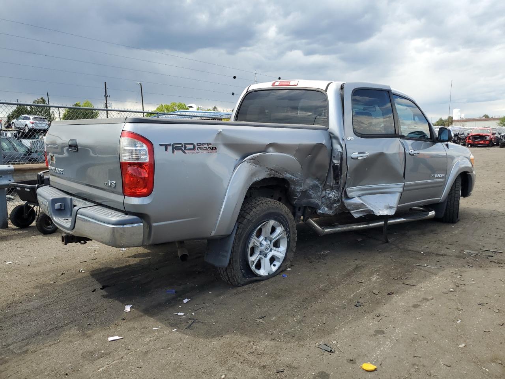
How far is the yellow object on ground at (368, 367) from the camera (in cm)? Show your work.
Edge pixels: (361, 364), (375, 370)
Actual span ~ 9.9 cm
Span in the image = sqrt((375 - 361)**2 + (370 - 364)**2) = 15 px
Focal length ~ 400 px
Distance from the camera = focal length * actual span / span in the image = 400 * 9.9 / 15 = 264.0 cm
